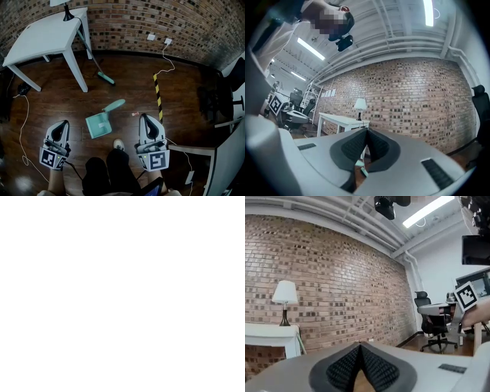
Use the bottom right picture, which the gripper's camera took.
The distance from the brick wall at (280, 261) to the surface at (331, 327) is one hundred four centimetres.
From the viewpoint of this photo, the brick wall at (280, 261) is seventy-three centimetres away.
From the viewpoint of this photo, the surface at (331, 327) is ninety-eight centimetres away.
